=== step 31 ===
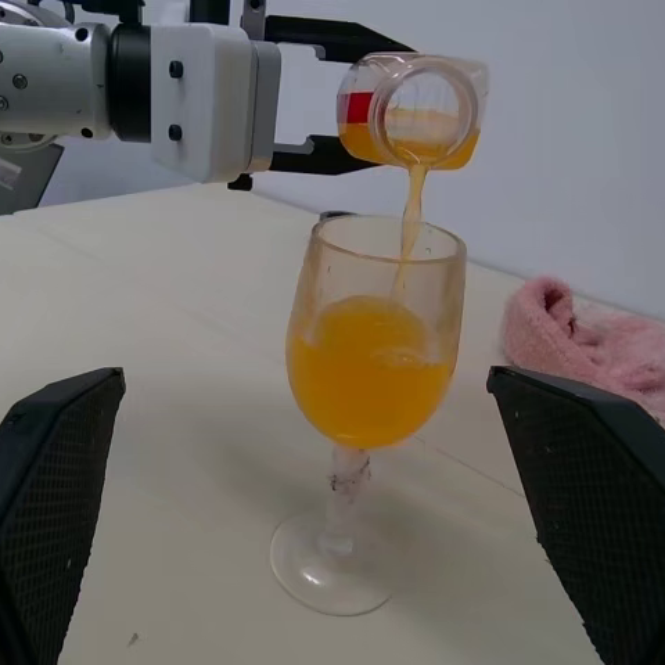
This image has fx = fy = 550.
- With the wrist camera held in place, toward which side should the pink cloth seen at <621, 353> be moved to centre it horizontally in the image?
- Left.
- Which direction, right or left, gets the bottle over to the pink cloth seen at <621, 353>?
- Right.
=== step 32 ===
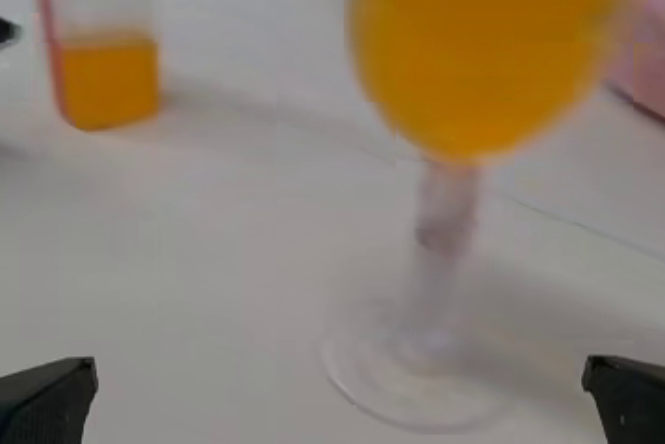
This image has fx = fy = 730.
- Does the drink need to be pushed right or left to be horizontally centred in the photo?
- Right.
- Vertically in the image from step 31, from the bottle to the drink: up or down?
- Down.
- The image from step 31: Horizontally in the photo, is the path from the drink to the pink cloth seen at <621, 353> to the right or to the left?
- Right.
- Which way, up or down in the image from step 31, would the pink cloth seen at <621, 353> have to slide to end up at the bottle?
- Up.
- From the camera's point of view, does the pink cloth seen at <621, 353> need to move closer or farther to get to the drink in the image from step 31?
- Closer.
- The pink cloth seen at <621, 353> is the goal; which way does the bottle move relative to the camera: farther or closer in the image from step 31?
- Farther.
